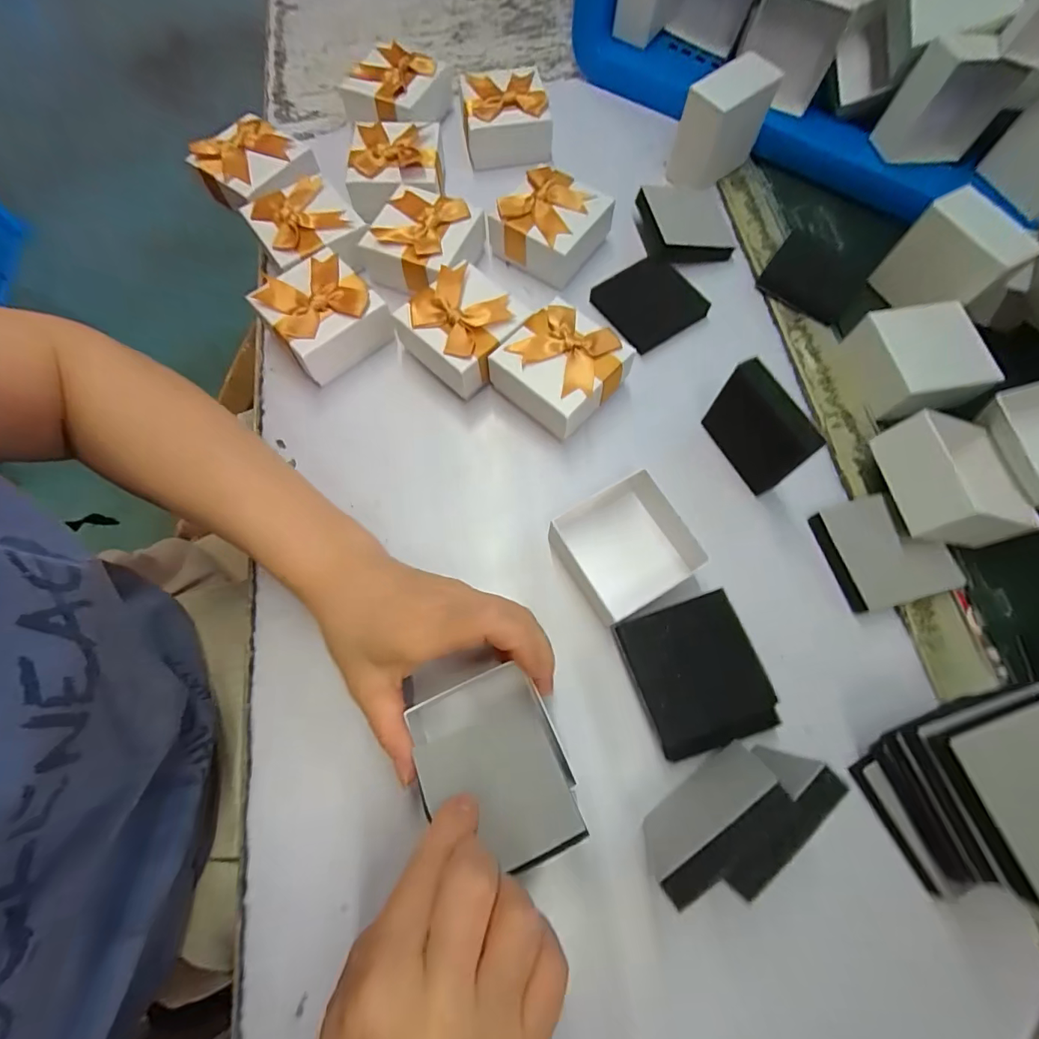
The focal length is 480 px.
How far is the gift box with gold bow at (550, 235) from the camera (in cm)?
36.8
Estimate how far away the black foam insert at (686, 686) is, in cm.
26.4
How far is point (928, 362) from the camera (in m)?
0.309
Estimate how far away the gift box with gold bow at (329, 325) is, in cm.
34.2
